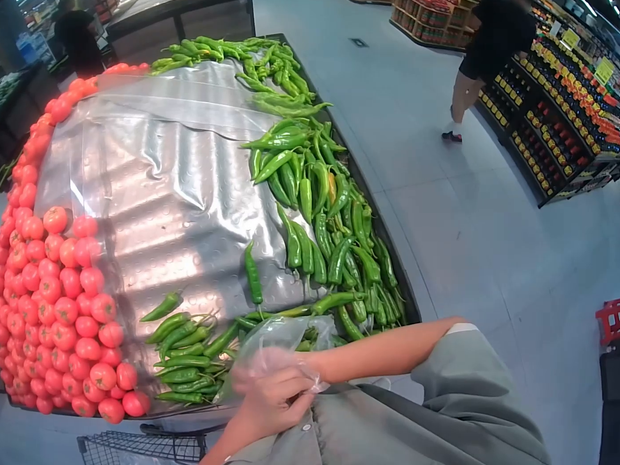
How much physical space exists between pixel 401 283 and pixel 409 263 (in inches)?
44.81

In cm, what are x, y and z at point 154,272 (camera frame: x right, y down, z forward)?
(-36.0, 8.9, 55.5)

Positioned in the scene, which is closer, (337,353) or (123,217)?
(337,353)

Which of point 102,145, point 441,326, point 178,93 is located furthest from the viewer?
point 178,93

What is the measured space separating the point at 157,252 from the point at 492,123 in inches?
121.64

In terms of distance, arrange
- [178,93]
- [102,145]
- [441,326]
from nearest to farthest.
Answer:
[441,326]
[102,145]
[178,93]

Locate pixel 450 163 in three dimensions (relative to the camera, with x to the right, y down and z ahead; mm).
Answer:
(1198, -601, 2064)

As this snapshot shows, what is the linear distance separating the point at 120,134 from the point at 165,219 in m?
0.262

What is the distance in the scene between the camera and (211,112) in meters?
0.718

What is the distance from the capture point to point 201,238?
1.884 feet

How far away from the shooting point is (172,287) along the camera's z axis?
56.4 centimetres

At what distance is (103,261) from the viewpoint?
51.0 cm

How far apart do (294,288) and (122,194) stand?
475mm

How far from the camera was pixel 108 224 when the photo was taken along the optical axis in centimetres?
53.0

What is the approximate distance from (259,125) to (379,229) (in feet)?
1.569

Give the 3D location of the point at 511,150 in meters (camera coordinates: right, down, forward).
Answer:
(2.076, -0.881, 2.161)

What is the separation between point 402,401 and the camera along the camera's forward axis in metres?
0.324

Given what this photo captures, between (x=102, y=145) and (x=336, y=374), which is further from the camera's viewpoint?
(x=102, y=145)

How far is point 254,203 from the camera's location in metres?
0.646

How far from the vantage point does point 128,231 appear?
0.544 metres

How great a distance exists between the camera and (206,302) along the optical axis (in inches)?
22.78

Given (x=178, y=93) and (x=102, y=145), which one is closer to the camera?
(x=102, y=145)

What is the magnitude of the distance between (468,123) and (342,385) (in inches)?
105.48
